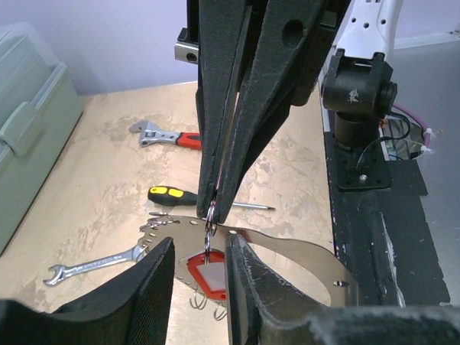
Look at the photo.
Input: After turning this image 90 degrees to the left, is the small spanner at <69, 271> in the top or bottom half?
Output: Bottom
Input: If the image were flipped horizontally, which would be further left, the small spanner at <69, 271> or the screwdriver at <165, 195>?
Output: The screwdriver
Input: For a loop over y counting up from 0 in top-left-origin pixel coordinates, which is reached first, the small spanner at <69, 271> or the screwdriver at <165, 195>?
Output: The screwdriver
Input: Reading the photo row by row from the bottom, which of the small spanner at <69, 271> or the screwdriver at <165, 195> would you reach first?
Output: The small spanner
